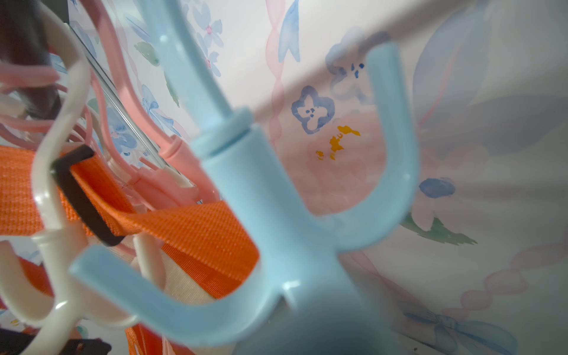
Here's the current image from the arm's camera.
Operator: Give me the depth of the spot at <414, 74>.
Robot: Around 18cm.
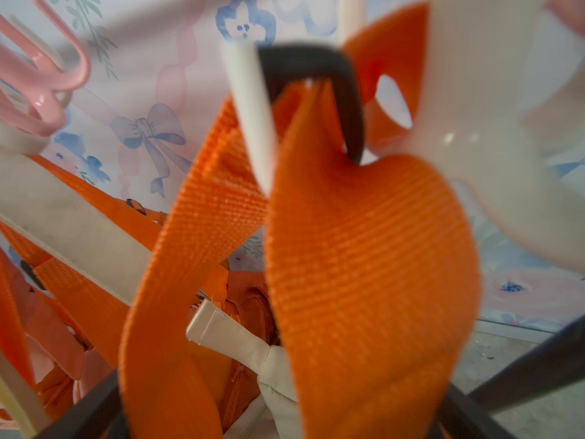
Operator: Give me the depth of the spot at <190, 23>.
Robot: Around 26cm.
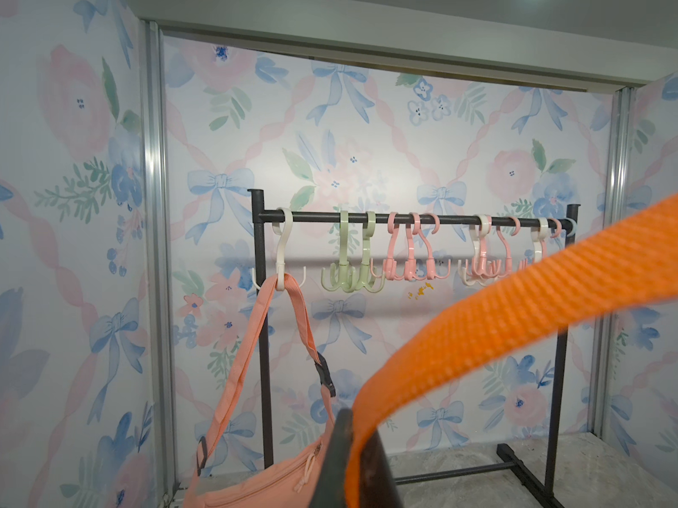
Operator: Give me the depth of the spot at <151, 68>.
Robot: Around 61cm.
